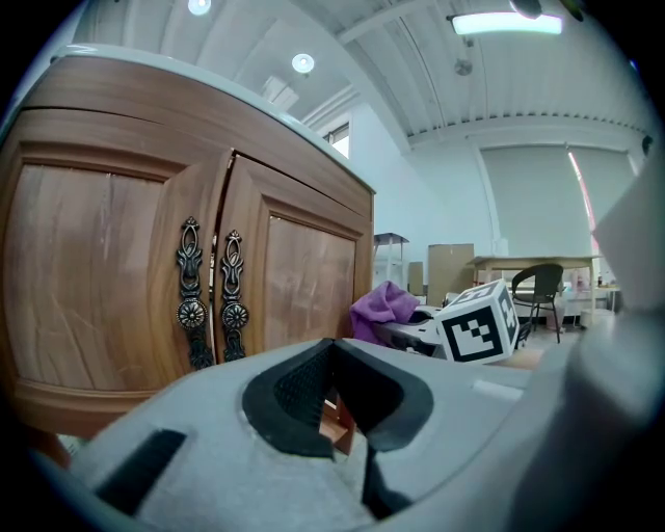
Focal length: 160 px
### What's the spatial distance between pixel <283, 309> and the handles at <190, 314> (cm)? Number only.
10.2

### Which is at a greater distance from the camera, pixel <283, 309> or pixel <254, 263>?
pixel <283, 309>

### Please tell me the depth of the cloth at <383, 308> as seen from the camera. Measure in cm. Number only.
23.4

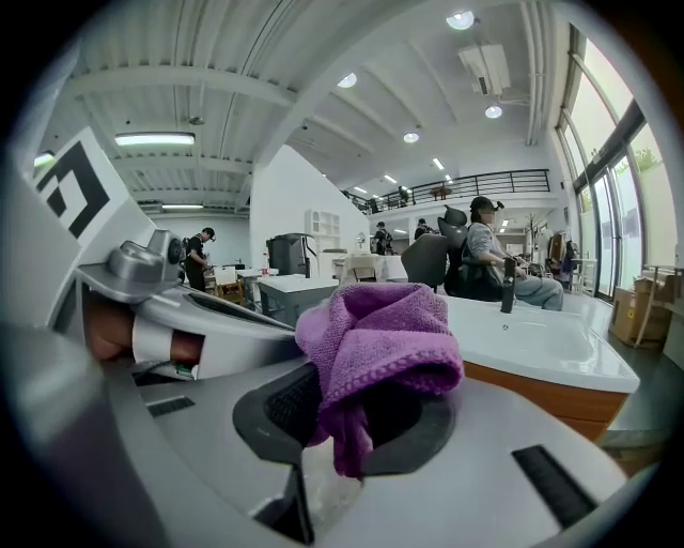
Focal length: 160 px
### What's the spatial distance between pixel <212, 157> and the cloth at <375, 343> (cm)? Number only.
385.1

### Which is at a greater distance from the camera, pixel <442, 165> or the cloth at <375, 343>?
pixel <442, 165>

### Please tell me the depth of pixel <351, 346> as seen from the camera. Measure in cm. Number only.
7.7

